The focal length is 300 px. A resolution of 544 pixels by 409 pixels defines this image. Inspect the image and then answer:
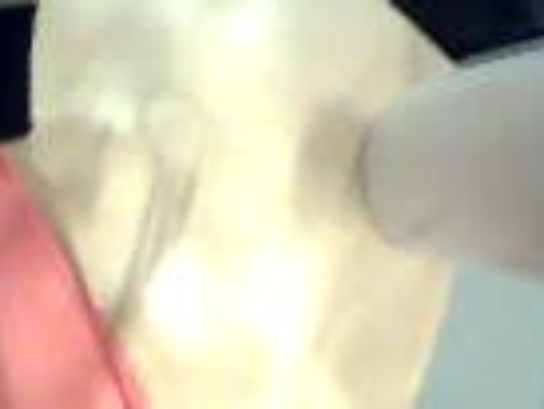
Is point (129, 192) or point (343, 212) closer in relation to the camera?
point (129, 192)

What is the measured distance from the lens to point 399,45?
0.861 feet

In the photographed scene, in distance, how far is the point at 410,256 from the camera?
0.275 metres

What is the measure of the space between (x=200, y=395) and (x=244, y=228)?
5.15 inches

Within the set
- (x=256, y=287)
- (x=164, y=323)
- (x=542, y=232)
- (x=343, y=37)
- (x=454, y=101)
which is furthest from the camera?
(x=343, y=37)

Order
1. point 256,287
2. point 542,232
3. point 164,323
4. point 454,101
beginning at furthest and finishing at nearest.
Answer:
point 256,287
point 164,323
point 454,101
point 542,232

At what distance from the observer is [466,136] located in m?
0.151

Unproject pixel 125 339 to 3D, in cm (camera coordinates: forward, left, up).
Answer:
(18.2, 10.2, -8.5)

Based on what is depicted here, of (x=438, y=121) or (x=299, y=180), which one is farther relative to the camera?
(x=299, y=180)

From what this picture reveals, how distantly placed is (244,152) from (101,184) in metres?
0.095

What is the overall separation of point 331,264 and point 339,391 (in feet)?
0.429

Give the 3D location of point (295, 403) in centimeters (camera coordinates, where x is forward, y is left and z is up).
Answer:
(22.8, -1.4, -17.5)

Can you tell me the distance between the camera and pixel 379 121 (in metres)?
0.236

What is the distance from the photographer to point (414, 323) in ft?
0.922

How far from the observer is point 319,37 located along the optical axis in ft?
0.756

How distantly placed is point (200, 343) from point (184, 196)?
0.103m

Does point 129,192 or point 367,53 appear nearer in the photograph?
point 129,192

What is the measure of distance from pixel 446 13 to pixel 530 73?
108.9 centimetres

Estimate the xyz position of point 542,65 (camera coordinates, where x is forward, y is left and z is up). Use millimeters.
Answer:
(117, -142, 87)

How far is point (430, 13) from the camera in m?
0.916

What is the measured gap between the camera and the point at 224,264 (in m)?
0.207

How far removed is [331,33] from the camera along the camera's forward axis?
234mm

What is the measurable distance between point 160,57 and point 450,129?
0.190m
